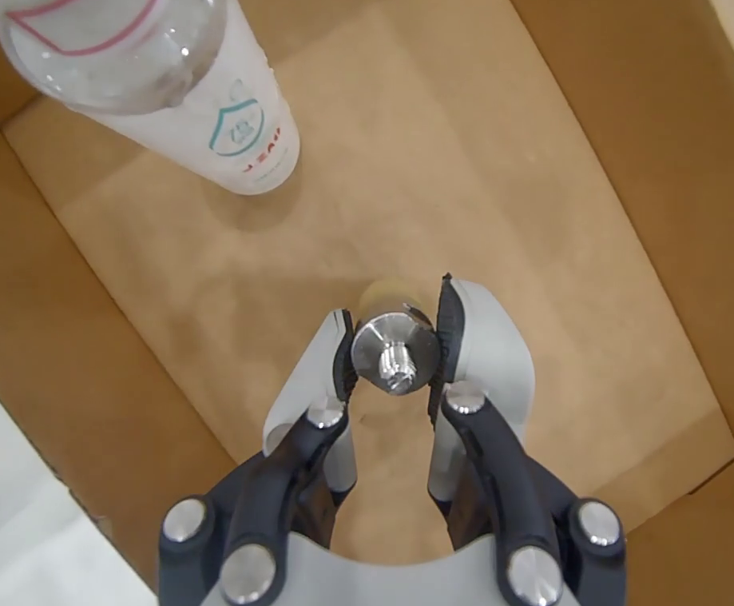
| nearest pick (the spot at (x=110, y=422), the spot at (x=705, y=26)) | the spot at (x=705, y=26) |
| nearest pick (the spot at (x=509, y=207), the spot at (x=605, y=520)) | the spot at (x=605, y=520) |
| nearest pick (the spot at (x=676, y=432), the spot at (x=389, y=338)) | the spot at (x=389, y=338) |
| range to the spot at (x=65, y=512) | 17.9 cm |
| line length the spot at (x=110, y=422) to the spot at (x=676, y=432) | 23.6 cm |
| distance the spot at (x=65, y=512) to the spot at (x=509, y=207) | 24.1 cm |
